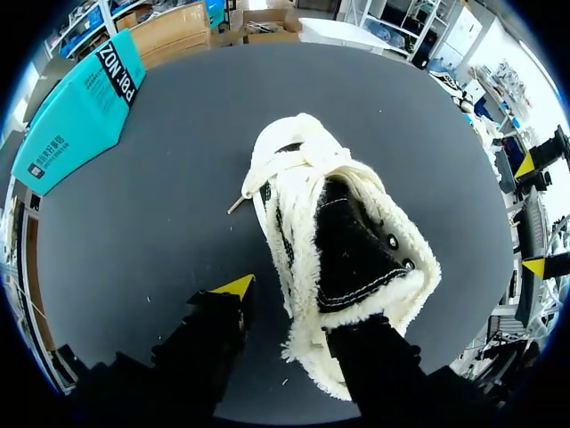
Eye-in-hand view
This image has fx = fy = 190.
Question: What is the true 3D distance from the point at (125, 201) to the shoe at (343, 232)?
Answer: roughly 239 mm

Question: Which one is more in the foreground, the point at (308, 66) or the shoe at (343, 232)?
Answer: the shoe at (343, 232)

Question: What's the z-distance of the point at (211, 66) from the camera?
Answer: roughly 256 mm

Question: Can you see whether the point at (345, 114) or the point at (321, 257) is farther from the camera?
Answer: the point at (345, 114)

